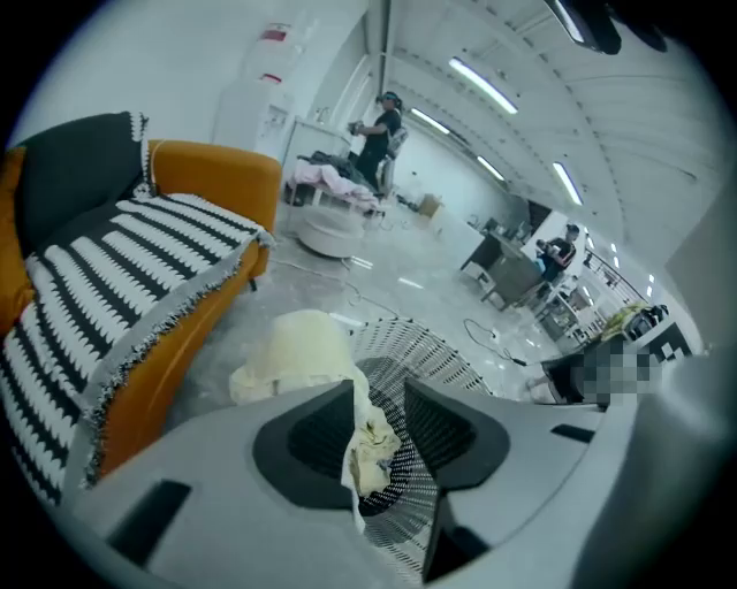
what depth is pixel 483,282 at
Its depth is about 234.2 centimetres.
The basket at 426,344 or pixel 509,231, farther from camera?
The more distant is pixel 509,231.
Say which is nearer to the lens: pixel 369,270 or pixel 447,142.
Pixel 369,270 is nearer.
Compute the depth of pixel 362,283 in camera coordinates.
It's roughly 104.0 centimetres from the lens.
